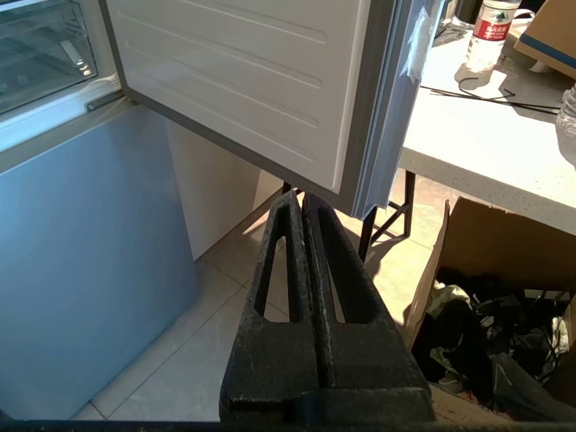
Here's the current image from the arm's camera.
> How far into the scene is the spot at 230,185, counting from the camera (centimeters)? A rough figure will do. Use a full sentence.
From the lens, the spot at 230,185 is about 135 centimeters away.
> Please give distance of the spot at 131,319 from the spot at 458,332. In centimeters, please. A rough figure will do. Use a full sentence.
The distance from the spot at 131,319 to the spot at 458,332 is 95 centimeters.
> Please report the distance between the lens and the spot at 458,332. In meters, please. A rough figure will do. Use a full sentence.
The estimated depth of the spot at 458,332 from the camera is 1.15 meters.
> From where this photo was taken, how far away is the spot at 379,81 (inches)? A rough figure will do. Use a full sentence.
The camera is separated from the spot at 379,81 by 16 inches.
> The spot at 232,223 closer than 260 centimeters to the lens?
yep
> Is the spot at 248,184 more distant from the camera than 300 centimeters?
nope
